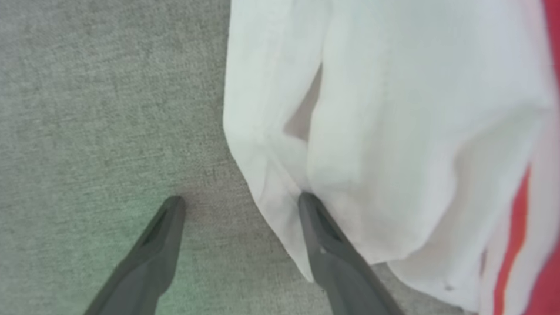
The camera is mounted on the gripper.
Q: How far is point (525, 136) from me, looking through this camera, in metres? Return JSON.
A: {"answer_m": 0.10}
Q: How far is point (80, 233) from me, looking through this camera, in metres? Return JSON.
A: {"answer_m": 0.10}
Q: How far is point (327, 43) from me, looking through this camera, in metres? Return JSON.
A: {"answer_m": 0.09}
